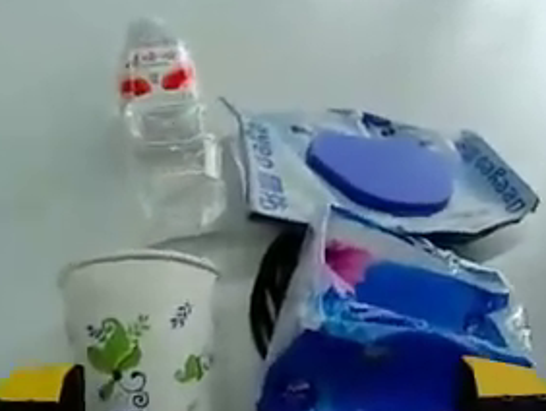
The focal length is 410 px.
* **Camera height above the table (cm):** 21
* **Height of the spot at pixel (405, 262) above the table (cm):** 4
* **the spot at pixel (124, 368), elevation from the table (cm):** 6
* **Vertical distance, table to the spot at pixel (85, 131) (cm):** 0
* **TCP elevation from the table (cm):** 8
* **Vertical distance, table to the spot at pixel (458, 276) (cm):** 3
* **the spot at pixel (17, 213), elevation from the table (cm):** 0
